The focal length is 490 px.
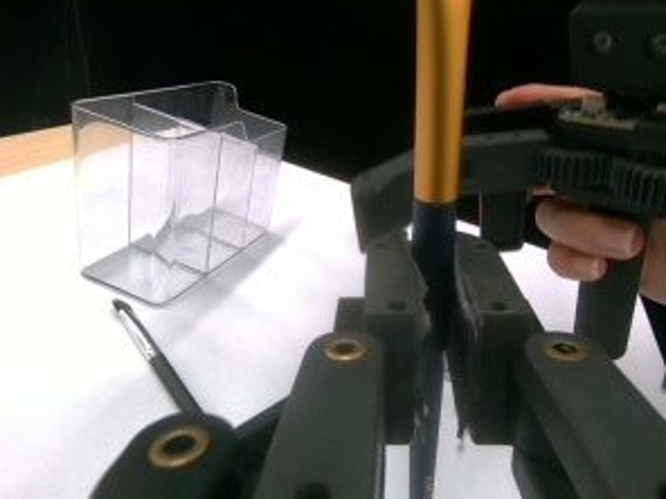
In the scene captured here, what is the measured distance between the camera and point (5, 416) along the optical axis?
210 mm

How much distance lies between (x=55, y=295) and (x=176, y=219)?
0.079 meters

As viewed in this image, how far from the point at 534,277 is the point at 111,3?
3.509 ft

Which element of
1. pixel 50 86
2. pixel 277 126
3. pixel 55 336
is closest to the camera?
pixel 55 336

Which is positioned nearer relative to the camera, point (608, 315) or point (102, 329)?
point (608, 315)

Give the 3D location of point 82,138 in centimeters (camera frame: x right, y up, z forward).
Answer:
(-12.0, 5.4, 24.7)

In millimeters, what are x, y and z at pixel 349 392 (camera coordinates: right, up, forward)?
(2, -17, 59)

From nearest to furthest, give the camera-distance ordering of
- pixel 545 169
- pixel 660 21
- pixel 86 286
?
pixel 660 21 < pixel 545 169 < pixel 86 286

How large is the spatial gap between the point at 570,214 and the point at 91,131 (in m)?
0.220

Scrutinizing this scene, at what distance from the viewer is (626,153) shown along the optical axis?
0.501 ft

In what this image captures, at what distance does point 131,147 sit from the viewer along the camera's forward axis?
243 millimetres

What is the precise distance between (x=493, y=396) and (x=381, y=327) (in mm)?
20

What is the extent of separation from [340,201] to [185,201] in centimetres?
20.8

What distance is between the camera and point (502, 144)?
0.539 feet

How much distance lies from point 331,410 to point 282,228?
1.108 ft

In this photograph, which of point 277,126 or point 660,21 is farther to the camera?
point 277,126

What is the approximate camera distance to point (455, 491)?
21.4 cm

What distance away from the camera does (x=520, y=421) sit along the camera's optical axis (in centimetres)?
6.6

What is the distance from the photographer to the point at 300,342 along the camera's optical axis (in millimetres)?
280

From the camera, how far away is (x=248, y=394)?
242 mm

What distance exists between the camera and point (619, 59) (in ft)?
0.486

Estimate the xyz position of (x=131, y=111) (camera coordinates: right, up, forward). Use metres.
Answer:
(-0.109, 0.076, 0.278)

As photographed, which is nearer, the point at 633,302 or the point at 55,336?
the point at 633,302
